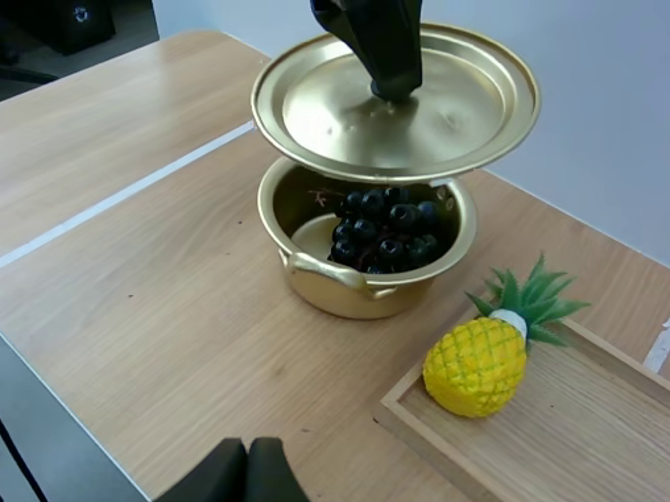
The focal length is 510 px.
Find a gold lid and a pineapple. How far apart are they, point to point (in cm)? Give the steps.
Gold lid: pixel (472, 111), depth ≈ 30.2 cm
Pineapple: pixel (472, 372), depth ≈ 30.9 cm
Difference in the image plane ≈ 15.6 cm
Depth difference = 30.9 − 30.2 = 0.7 cm
Total distance = √(difference in the image plane² + depth difference²) = √(15.6² + 0.7²) = 15.6 cm
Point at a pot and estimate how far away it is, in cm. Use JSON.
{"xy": [300, 224], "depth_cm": 44.8}
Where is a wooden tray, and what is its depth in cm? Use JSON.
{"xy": [599, 467], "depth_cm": 33.4}
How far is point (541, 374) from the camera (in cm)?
37.4
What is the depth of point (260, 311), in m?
0.406
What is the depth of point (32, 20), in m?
1.944
